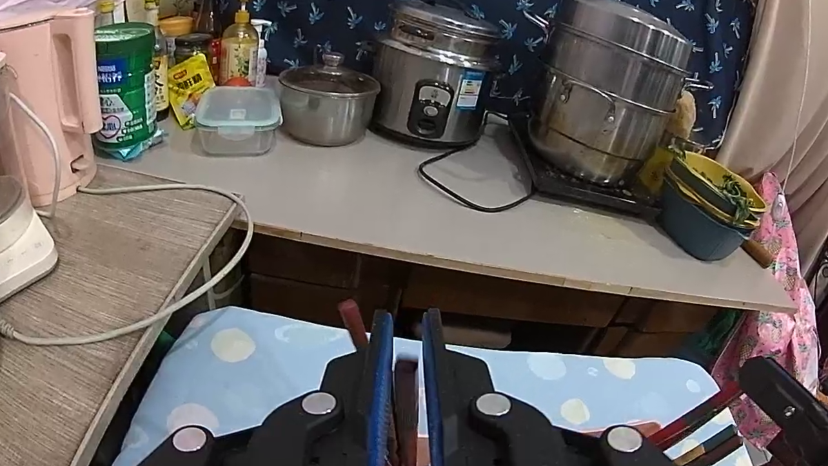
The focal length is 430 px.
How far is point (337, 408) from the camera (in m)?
0.075
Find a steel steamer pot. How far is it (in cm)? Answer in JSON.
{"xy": [607, 88], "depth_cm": 62.8}
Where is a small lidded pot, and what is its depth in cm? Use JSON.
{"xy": [328, 101], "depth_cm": 69.8}
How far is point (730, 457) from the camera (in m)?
0.330
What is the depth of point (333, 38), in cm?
100.0
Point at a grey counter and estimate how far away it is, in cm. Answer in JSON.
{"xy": [407, 205], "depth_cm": 63.0}
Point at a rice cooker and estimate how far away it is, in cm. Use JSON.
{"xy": [435, 81], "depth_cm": 72.8}
